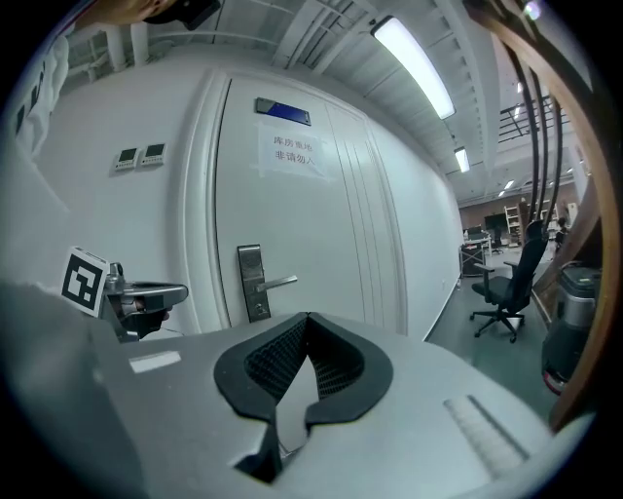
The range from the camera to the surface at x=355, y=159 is 75.2 cm.
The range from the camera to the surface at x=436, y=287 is 126.9 cm.
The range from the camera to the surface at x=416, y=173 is 130.5 cm.
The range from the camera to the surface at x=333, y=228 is 60.9 cm.
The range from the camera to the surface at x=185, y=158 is 33.1 cm.
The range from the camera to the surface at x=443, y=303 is 141.8 cm.
